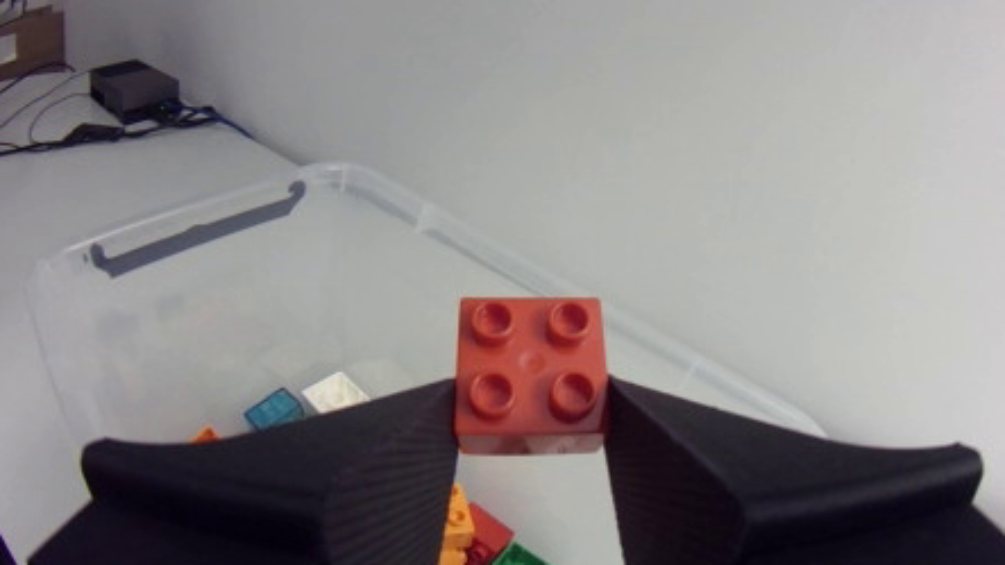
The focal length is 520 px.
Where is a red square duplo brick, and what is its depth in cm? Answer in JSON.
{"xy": [531, 341], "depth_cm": 10.3}
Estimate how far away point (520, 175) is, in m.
0.501
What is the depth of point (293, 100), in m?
0.621
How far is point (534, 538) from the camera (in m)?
0.261
